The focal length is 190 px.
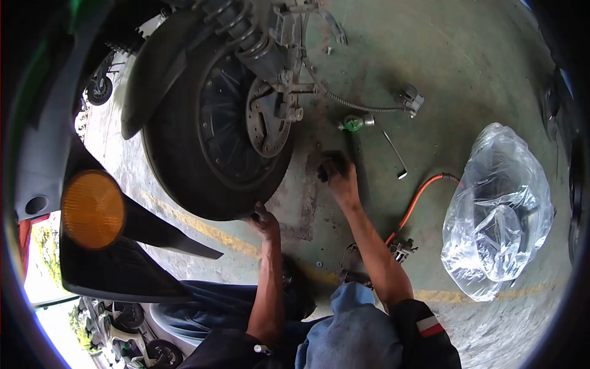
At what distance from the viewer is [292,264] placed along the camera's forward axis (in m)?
0.606

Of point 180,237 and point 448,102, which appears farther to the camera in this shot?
point 448,102

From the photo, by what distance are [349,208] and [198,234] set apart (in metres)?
0.694

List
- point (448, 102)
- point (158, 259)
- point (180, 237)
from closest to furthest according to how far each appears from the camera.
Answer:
1. point (180, 237)
2. point (448, 102)
3. point (158, 259)

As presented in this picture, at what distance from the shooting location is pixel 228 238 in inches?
27.50

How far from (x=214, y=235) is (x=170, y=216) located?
0.351m

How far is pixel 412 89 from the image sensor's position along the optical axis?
0.378 m

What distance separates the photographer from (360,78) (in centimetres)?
50.7

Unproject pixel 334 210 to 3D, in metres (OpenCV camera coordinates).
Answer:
(0.114, 0.080, 0.551)

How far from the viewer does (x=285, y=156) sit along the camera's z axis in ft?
1.672

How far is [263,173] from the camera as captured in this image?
0.444 metres

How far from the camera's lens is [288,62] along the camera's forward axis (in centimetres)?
30.5

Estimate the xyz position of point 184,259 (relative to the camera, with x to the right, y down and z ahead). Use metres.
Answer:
(-0.596, 0.412, 0.831)

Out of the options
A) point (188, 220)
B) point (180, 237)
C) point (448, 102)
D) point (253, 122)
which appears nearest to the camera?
point (180, 237)

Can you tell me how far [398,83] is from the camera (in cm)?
46.2

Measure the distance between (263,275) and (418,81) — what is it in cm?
70.9

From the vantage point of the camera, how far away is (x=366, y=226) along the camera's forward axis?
0.363m

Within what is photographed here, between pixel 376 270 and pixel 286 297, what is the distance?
0.302 meters

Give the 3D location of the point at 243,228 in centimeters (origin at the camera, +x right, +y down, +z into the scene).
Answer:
(-19.6, 16.9, 67.6)

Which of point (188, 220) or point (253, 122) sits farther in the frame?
point (188, 220)

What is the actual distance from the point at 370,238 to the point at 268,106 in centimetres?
32.7

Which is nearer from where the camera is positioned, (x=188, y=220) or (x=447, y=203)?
(x=447, y=203)

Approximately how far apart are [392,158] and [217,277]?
84.0cm
